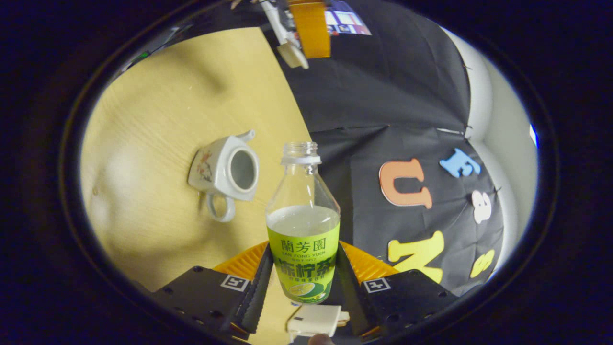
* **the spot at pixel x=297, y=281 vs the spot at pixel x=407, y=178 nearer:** spot at pixel x=297, y=281
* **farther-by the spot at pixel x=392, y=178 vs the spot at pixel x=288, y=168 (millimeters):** 548
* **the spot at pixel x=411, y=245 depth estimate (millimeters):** 521
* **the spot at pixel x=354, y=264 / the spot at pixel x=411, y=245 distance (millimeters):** 646
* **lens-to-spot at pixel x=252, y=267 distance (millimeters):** 89
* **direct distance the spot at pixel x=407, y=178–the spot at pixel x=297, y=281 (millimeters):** 740
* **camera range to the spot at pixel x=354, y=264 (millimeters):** 94
